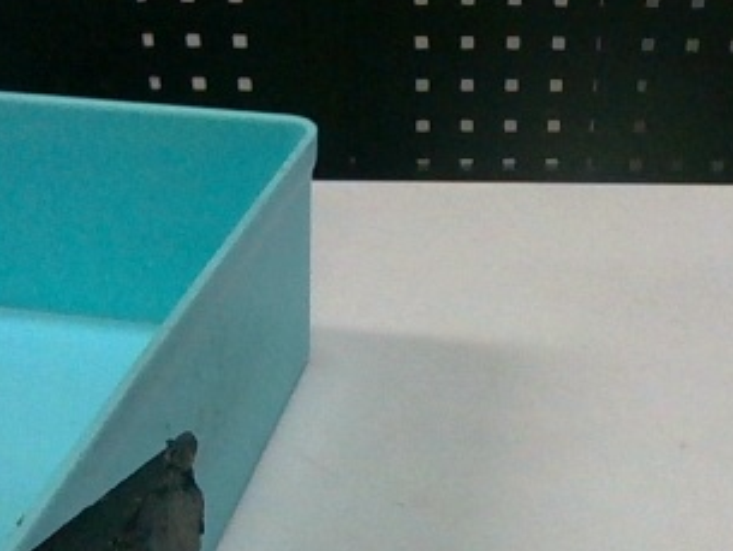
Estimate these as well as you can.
Prompt: How far is the surface at x=645, y=147 located from the surface at x=409, y=63? Give it in millimetres. Number only.
Response: 216

Prompt: For the surface at x=109, y=443 and the surface at x=409, y=63, which is farther from the camera?
Response: surface at x=409, y=63

Prompt: Which one is farther, camera-wise: the surface at x=652, y=453 or the surface at x=671, y=234?
Response: surface at x=671, y=234

